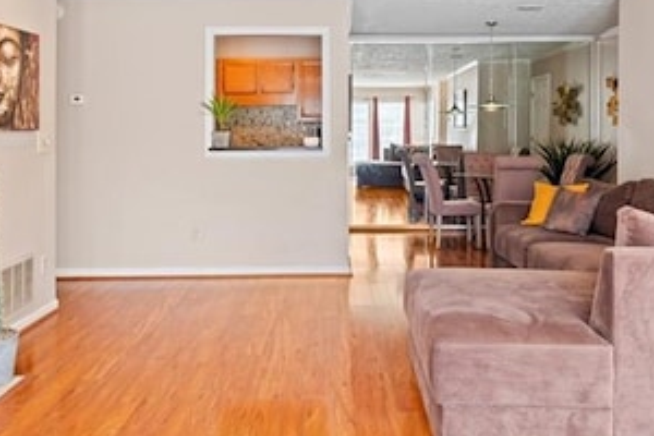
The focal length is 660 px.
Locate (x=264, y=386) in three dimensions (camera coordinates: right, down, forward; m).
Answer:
(-0.30, 0.81, 3.34)

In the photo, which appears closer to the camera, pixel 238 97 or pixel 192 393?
pixel 192 393

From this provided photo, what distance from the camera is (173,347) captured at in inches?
154

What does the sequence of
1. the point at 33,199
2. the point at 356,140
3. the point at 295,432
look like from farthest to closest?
the point at 356,140, the point at 33,199, the point at 295,432

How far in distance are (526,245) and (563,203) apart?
57cm

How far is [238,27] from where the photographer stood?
539cm

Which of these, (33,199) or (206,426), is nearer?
(206,426)

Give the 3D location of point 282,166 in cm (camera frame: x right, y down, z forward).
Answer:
(-38, -45, 559)

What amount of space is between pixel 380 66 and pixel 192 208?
5.15m

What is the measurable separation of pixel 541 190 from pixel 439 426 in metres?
3.60

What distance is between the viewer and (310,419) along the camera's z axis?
2.97 meters

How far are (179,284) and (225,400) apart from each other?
237cm

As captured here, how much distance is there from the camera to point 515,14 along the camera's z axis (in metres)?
6.51

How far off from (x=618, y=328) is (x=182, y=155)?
3.99 metres

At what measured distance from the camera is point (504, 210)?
20.2 feet

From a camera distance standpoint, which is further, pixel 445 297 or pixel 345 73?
pixel 345 73

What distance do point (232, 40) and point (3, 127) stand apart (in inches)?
88.5

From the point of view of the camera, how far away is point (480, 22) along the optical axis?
7.12 m

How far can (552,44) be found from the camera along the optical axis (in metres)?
8.39

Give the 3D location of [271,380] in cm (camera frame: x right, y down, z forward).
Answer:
(-28, 79, 342)

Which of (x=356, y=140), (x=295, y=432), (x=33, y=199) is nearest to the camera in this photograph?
(x=295, y=432)

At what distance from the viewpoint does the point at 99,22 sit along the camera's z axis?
5386 mm

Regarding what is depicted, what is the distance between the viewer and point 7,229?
410 centimetres
